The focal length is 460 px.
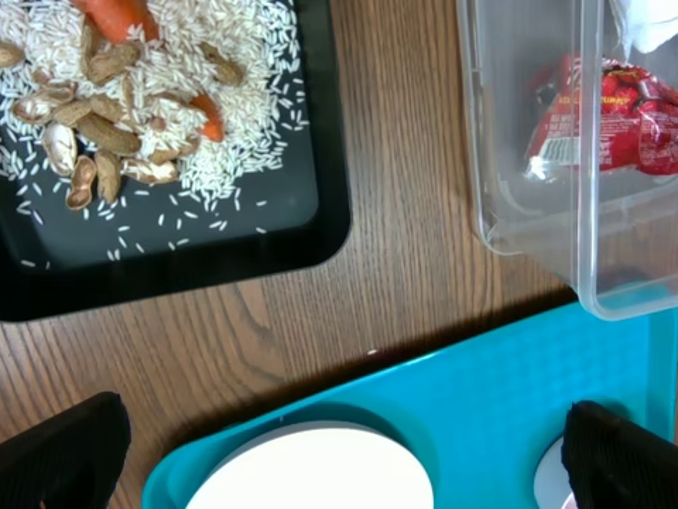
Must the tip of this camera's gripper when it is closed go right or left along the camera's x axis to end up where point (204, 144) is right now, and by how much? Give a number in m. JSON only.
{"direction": "left", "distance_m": 0.071}

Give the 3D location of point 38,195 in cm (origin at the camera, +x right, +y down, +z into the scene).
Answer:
(-15.4, -3.0, 23.7)

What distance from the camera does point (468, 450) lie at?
360mm

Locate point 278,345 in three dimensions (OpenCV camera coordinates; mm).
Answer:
(-38, 59, 295)

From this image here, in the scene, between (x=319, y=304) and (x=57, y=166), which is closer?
(x=57, y=166)

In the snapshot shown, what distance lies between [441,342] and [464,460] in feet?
0.37

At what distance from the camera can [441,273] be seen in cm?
30.5

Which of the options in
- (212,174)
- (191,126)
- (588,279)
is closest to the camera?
(588,279)

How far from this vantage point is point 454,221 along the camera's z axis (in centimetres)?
29.5

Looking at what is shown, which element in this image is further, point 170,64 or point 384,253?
point 384,253

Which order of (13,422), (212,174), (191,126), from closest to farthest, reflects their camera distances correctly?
1. (191,126)
2. (212,174)
3. (13,422)

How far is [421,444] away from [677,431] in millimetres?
266

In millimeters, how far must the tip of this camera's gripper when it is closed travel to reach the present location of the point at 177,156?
181

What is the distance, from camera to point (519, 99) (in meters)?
0.27

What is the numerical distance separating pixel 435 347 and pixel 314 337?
0.292ft

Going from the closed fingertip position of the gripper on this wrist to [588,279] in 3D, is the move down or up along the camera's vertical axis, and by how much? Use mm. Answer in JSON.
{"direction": "up", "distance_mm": 23}

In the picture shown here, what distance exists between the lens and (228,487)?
30.3cm

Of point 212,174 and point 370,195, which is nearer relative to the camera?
point 212,174

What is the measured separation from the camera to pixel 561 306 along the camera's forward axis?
1.108ft

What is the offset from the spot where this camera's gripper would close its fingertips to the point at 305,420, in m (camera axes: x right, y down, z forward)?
(-0.024, 0.080, 0.220)

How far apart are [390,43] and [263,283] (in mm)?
155

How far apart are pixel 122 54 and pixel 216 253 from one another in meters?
0.11

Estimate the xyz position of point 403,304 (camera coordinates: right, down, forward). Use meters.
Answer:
(0.043, 0.034, 0.306)

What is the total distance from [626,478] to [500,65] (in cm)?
24.1

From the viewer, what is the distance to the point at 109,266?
0.26 meters

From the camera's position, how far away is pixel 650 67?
0.28 metres

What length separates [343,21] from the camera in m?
0.24
